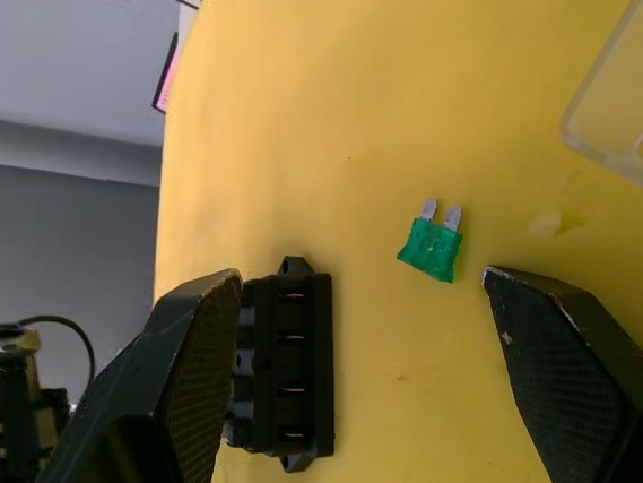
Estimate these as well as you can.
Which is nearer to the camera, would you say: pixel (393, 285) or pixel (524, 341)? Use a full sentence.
In this photo, of pixel (393, 285) and pixel (524, 341), the one closer to the camera is pixel (524, 341).
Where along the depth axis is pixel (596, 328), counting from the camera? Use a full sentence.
The estimated depth of pixel (596, 328) from the camera is 2.6 inches.
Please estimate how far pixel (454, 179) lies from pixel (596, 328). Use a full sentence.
Measured point to point, pixel (454, 179) and pixel (596, 328) are 2.0 inches apart.
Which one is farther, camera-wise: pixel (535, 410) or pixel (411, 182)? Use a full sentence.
Of pixel (535, 410) and pixel (411, 182), the one farther from the camera is pixel (411, 182).
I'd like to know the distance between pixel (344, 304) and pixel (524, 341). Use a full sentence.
Measured in 3D, the distance from pixel (344, 304) to pixel (524, 341) is 2.8 inches.
